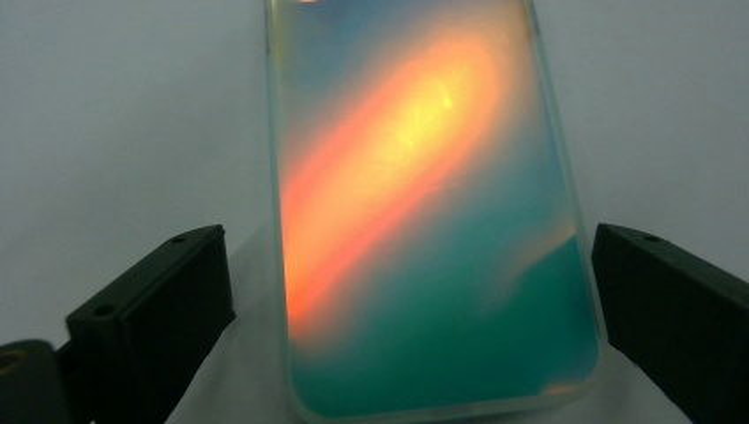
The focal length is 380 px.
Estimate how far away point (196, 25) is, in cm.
12.4
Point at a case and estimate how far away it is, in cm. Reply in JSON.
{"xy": [424, 219], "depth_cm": 9.2}
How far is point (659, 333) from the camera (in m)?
0.070
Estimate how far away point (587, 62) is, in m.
0.115
